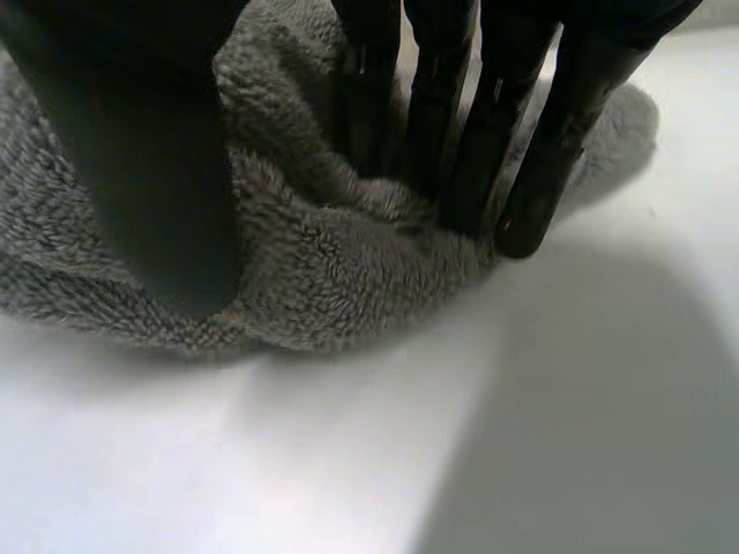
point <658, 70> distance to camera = 482 mm
